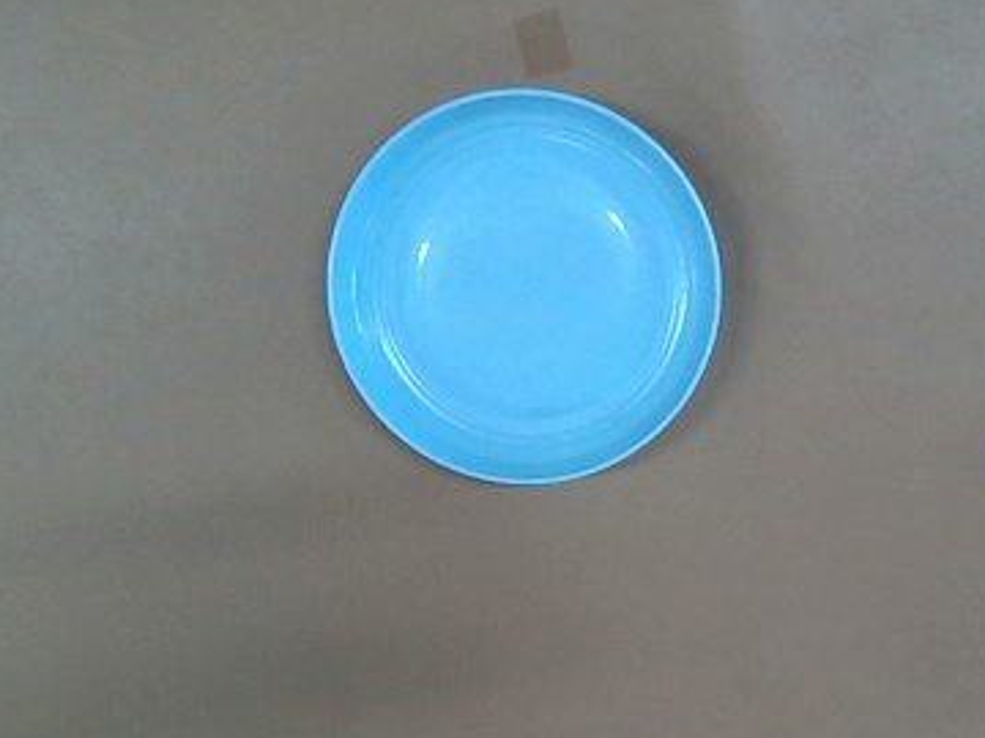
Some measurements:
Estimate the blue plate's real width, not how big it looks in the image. It measures about 197 mm.
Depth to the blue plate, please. Somewhere near 552 mm.
